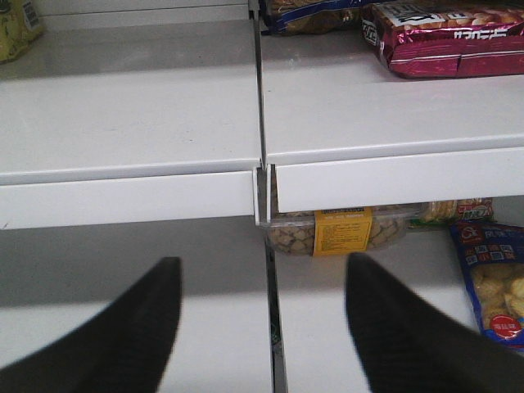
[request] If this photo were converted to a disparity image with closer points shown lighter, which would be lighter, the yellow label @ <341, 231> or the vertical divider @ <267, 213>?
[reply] the vertical divider
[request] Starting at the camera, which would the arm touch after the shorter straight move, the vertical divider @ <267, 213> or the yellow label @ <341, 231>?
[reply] the vertical divider
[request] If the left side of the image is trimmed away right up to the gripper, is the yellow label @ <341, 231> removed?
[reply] no
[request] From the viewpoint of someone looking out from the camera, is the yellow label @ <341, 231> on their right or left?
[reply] right
